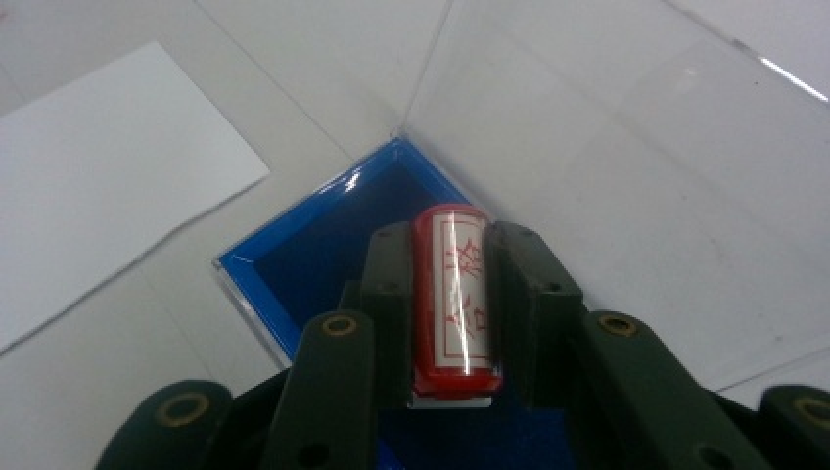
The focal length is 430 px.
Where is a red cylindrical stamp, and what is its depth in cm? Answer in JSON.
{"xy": [457, 367], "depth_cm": 8.2}
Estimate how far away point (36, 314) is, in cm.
15.1
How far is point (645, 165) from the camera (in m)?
0.188
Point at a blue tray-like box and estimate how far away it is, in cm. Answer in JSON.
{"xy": [286, 269], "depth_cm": 14.6}
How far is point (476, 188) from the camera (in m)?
0.180
